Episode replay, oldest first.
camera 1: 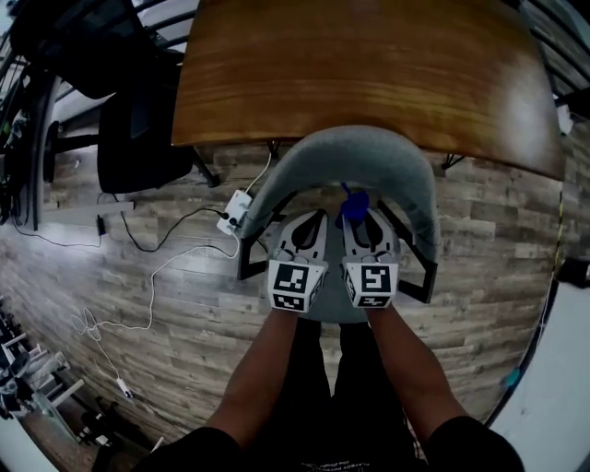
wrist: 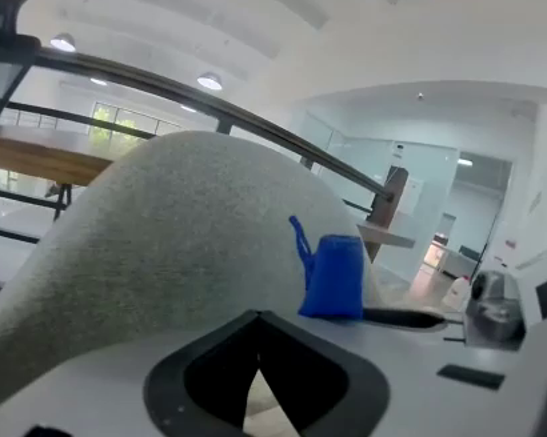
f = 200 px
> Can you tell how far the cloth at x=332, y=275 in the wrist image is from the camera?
About 0.12 m.
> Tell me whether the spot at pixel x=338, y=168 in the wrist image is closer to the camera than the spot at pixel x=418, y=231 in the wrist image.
Yes.
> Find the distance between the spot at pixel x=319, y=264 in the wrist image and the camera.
About 0.13 m.
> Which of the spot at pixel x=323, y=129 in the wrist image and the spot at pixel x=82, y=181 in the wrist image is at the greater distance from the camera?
The spot at pixel x=323, y=129 in the wrist image.
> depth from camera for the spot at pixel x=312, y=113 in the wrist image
About 3.93 m.
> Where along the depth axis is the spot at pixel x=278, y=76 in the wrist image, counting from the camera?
About 3.56 m.
